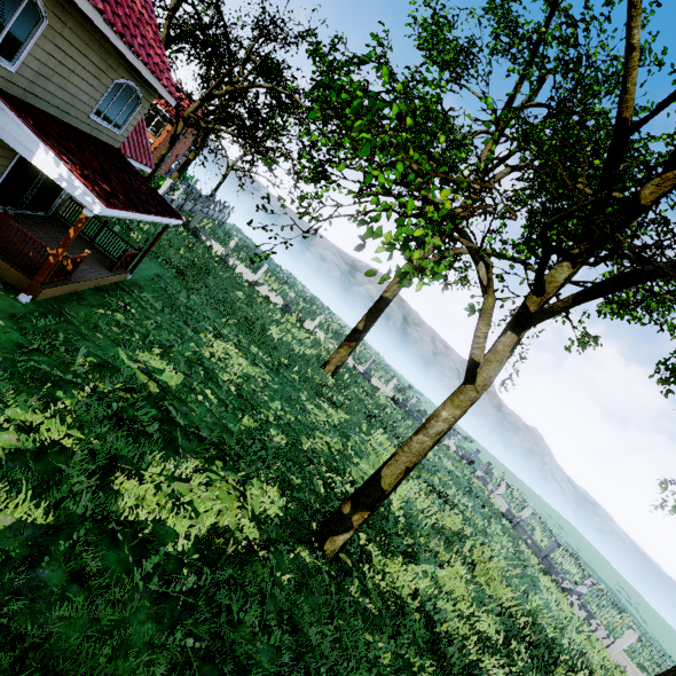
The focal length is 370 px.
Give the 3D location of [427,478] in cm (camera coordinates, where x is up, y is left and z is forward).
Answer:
(-867, -554, 2251)

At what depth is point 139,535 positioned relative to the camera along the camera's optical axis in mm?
6269

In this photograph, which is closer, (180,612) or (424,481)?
(180,612)

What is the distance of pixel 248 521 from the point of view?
833cm

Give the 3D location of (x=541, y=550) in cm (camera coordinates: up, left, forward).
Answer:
(-1581, -1510, 2708)

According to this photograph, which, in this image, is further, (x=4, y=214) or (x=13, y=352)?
(x=4, y=214)

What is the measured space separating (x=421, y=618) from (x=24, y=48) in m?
17.0

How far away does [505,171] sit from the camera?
24.2 m

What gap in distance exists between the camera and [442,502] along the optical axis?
1976 centimetres

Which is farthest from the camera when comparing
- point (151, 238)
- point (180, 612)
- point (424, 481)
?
point (424, 481)

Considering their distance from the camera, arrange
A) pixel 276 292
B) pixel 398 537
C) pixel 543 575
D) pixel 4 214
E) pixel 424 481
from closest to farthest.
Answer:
pixel 4 214 → pixel 398 537 → pixel 424 481 → pixel 543 575 → pixel 276 292

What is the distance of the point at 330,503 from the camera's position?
11.9 m

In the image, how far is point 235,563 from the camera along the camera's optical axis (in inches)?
284

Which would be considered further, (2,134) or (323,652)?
(2,134)

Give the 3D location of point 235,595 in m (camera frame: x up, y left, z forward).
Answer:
(-4.77, 1.90, 6.74)

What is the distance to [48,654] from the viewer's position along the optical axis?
168 inches

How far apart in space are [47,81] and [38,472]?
364 inches

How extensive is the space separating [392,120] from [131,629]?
7393 millimetres

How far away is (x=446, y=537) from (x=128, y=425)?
47.6 feet

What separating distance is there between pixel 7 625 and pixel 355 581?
7566mm

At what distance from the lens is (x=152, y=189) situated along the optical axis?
13539 millimetres

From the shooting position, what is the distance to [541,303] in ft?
31.9

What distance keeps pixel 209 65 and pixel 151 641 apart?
3156 cm
